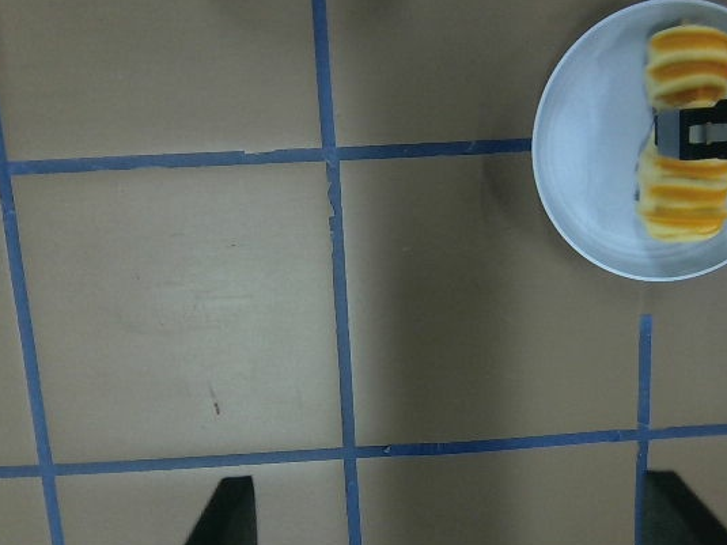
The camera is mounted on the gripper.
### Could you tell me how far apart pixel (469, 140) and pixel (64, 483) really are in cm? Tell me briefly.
41.6 cm or so.

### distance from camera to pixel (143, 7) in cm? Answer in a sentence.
The depth is 44.3 cm.

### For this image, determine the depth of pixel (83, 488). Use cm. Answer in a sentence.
The camera is 51.6 cm from pixel (83, 488).

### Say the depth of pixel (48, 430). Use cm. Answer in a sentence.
Its depth is about 50.7 cm.

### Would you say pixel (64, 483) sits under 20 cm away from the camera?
nope

